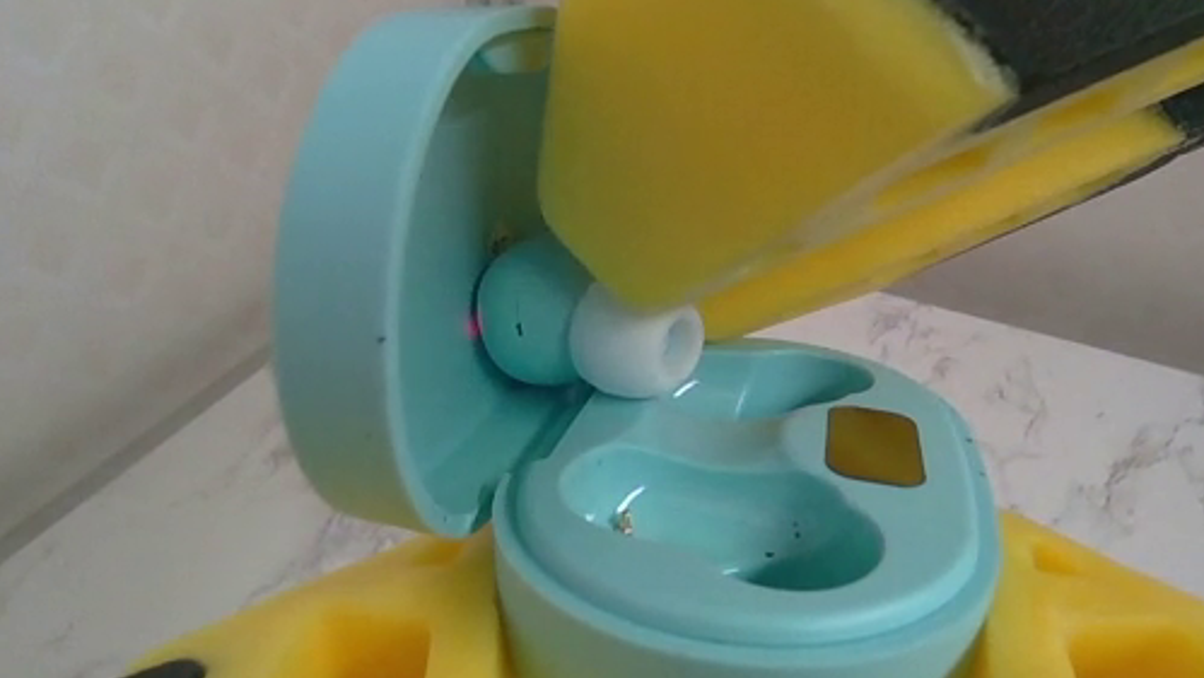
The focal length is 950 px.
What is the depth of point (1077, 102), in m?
0.064
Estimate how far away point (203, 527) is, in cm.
49.1
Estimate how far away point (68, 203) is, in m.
0.485
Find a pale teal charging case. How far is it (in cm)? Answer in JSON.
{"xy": [746, 618], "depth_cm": 5.9}
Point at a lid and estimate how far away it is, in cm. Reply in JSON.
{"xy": [418, 150], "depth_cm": 5.9}
